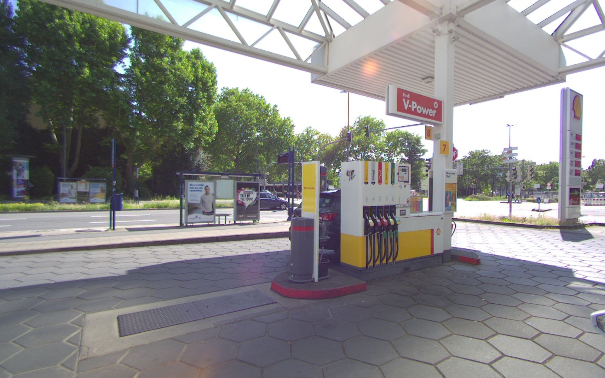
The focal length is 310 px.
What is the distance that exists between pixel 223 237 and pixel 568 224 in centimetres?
1384

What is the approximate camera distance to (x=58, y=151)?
3626 cm

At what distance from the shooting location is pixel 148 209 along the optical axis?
72.0 feet

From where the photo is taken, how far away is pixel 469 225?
42.3ft

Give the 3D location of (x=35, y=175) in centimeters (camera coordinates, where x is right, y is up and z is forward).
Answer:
(-2877, 165, 3313)

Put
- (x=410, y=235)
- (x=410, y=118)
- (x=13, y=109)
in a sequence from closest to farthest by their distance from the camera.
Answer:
(x=410, y=235) → (x=410, y=118) → (x=13, y=109)

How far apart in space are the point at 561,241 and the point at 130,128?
3893 centimetres

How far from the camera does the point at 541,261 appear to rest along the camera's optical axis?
260 inches

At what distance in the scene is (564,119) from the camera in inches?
562

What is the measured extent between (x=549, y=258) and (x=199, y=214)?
1235cm

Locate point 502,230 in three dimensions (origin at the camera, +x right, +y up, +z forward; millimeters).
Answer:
(7370, -1386, 11559)

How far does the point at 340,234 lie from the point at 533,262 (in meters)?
4.38

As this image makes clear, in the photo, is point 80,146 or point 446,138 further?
point 80,146

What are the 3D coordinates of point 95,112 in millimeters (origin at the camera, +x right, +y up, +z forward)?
(-27334, 9920, 40506)

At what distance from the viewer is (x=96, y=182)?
29937mm

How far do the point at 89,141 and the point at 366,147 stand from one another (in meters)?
52.9

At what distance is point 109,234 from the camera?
1040 cm

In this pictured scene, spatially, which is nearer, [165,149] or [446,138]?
[446,138]

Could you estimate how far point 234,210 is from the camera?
1485cm

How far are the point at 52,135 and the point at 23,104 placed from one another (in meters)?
6.29

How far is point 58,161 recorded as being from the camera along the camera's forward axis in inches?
1504

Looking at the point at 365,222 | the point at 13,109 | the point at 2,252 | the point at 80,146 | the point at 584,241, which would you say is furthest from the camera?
the point at 80,146
